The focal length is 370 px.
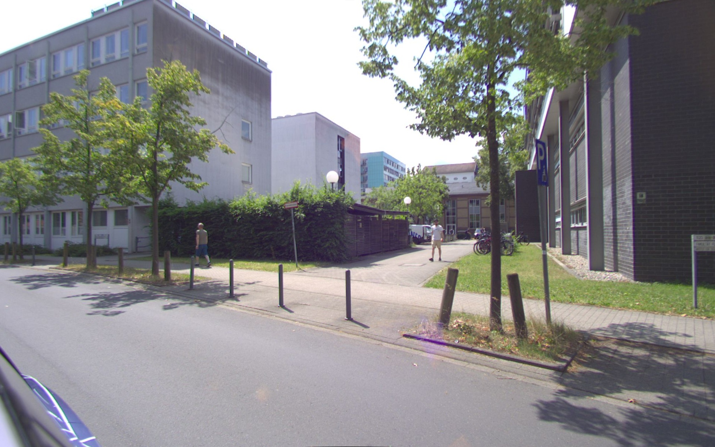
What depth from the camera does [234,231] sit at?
1817cm

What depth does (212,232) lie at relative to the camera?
18.4 metres

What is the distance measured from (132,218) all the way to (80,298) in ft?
57.4

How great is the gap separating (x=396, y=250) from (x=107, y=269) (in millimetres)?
16781

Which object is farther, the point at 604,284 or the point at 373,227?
the point at 373,227

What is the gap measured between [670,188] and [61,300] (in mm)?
14521

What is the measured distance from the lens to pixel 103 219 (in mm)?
26513

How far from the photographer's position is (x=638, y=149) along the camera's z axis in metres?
9.55

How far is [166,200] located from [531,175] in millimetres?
31468

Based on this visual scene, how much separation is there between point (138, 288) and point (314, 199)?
7809 mm

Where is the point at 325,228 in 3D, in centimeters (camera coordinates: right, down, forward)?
(-114, 25, 1588)

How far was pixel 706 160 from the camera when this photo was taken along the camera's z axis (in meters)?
9.00

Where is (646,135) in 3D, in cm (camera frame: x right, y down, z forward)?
(752, -216, 950)

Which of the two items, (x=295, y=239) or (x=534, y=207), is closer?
(x=295, y=239)

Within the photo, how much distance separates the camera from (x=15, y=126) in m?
29.2

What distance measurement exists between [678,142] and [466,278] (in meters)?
6.13

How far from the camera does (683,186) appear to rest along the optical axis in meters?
9.17

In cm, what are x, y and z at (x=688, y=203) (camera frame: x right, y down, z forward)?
(827, -44, 912)

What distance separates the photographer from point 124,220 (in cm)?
2438

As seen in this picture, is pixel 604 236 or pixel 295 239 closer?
pixel 604 236

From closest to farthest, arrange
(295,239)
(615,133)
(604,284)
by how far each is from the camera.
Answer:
1. (604,284)
2. (615,133)
3. (295,239)

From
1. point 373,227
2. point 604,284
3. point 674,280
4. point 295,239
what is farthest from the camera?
point 373,227

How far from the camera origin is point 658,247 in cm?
936
